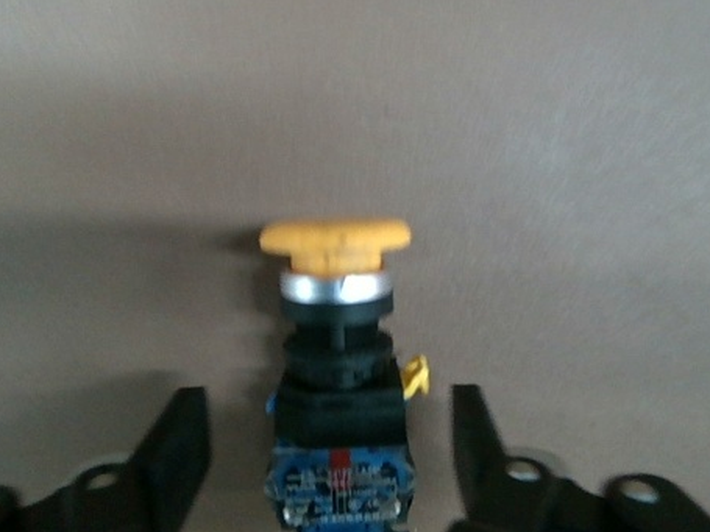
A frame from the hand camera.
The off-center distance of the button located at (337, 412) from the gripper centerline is 0.003 metres right.
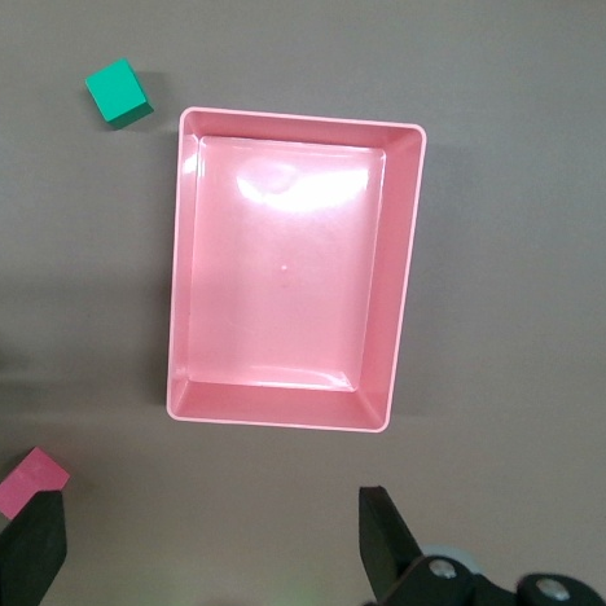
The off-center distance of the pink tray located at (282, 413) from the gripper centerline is 0.057 metres right.
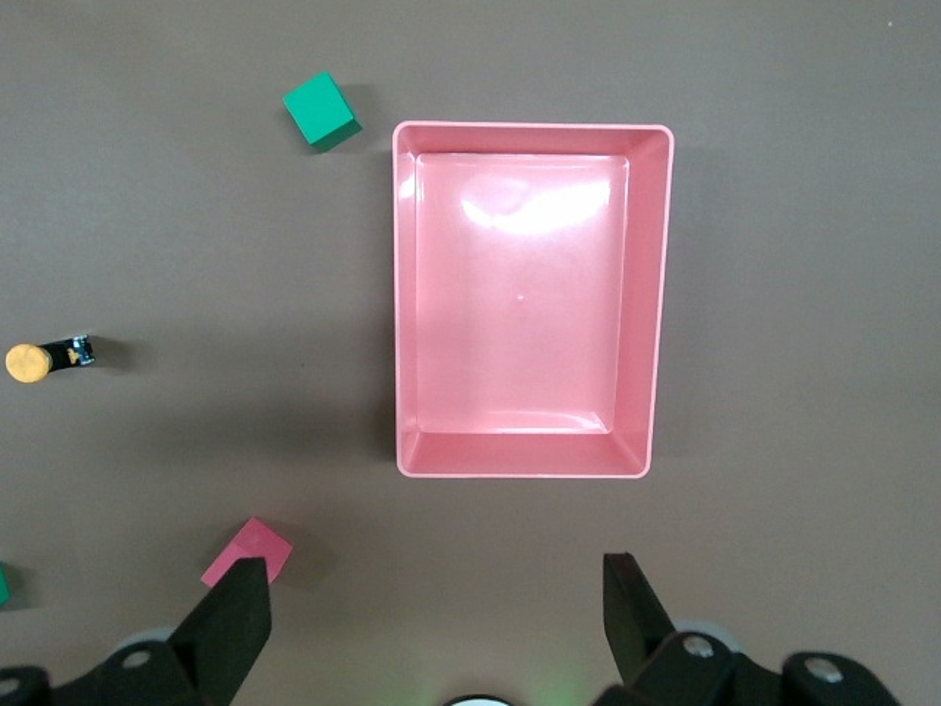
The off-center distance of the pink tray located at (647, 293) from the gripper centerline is 0.179 metres right.
